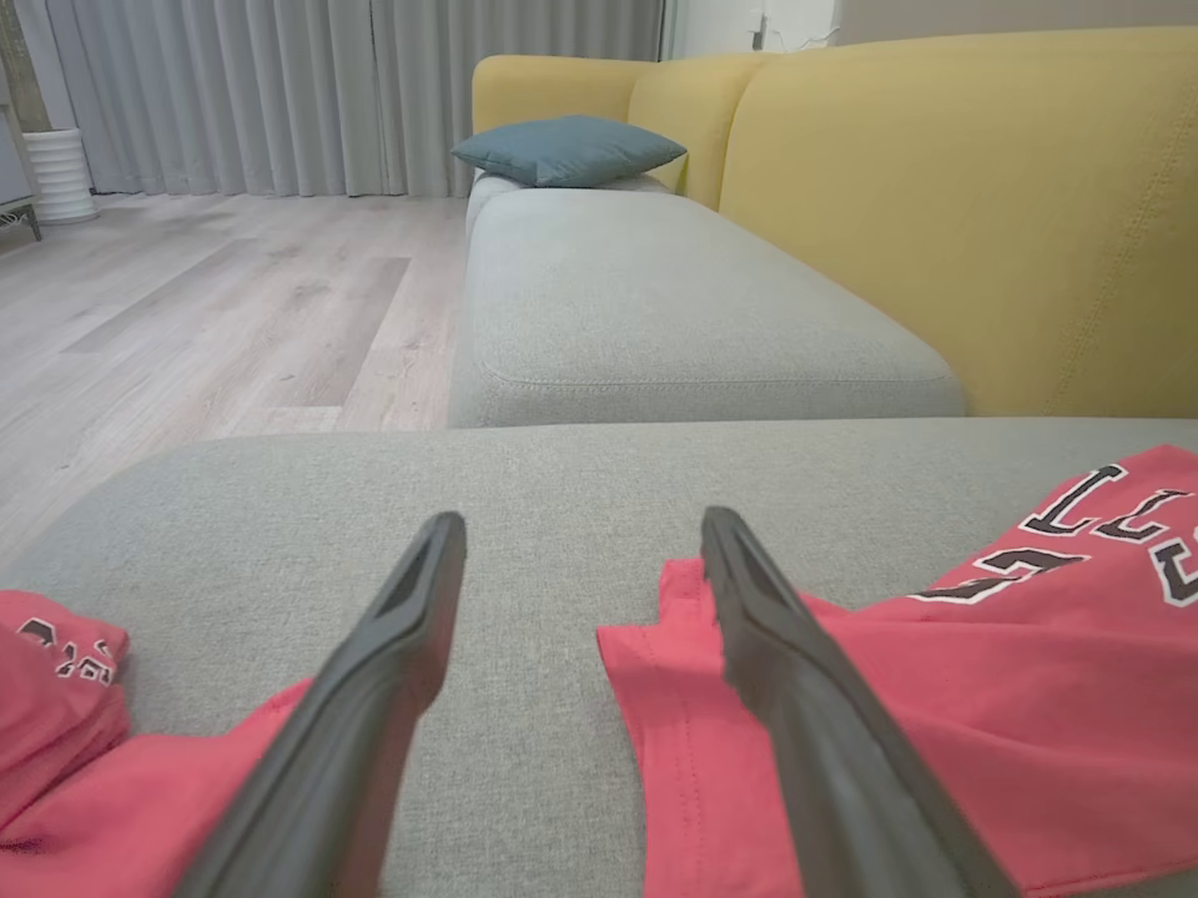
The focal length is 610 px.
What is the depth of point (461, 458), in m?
0.397
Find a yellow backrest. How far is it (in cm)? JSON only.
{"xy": [1028, 212], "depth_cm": 62.6}
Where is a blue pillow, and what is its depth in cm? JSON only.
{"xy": [568, 147], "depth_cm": 155.0}
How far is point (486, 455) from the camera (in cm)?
40.0
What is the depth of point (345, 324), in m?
1.635
